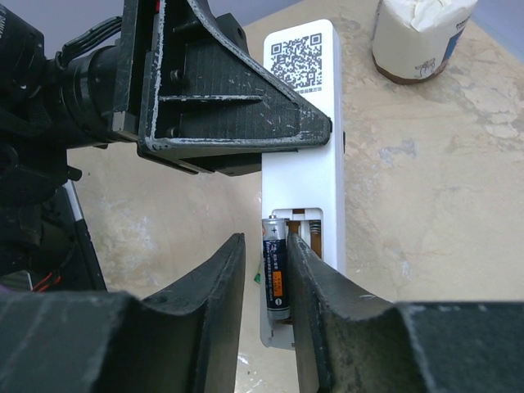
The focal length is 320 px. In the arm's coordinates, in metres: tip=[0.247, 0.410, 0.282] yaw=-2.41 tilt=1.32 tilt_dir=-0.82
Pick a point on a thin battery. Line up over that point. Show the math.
Thin battery: pixel (273, 227)
Going straight down, the gripper lands at: (265, 240)
Gap right in the picture ≈ 0.005 m
Gap up in the picture ≈ 0.001 m
Picture right, in the arm's axes = (cos(yaw), sin(yaw)) = (cos(-2.41), sin(-2.41)) = (-0.744, -0.668)
Picture up, in the arm's axes = (-sin(yaw), cos(yaw)) = (0.668, -0.744)
Move = gap right · picture right + gap up · picture up = 0.005 · (-0.744, -0.668) + 0.001 · (0.668, -0.744) = (-0.003, -0.004) m
Goal = tip + move = (0.247, 0.410) + (-0.003, -0.004) = (0.244, 0.406) m
Distance to move = √((-0.003)² + (-0.004)²) = 0.005 m
Lined up before the move (within 0.02 m)? 0.005 < 0.02, so yes
